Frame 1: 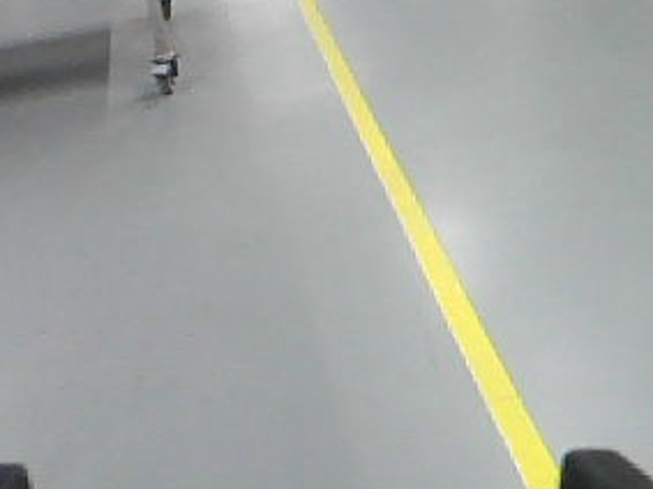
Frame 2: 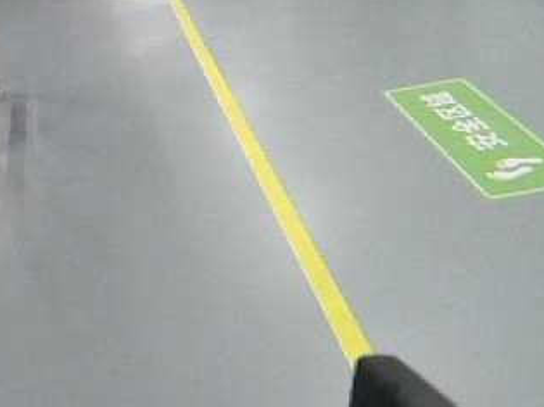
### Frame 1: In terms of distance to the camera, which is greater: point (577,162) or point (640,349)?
point (577,162)

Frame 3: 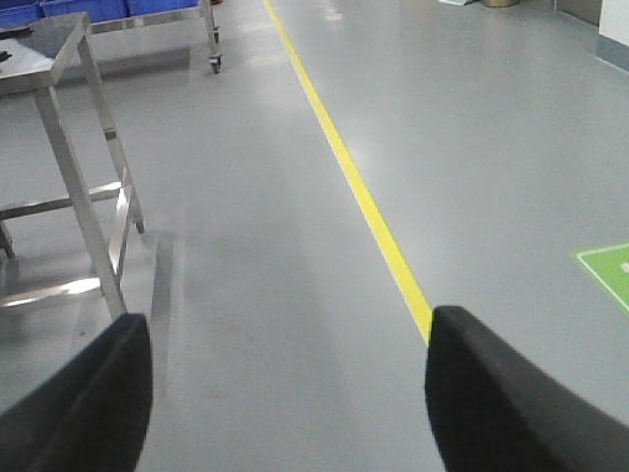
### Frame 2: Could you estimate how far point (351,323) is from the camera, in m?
That's 1.79 metres.

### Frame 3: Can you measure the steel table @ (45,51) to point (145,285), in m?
Somewhere around 0.76 metres.

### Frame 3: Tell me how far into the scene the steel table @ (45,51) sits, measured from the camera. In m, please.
1.46 metres from the camera.

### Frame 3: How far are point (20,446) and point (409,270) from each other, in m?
Roughly 1.77 metres in a straight line.

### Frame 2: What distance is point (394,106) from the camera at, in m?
Maybe 2.74 metres.

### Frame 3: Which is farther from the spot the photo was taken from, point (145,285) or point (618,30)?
Farther: point (618,30)

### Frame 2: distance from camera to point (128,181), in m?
It's roughly 2.41 metres from the lens.

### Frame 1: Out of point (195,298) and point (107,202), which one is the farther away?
Point (107,202) is further away.

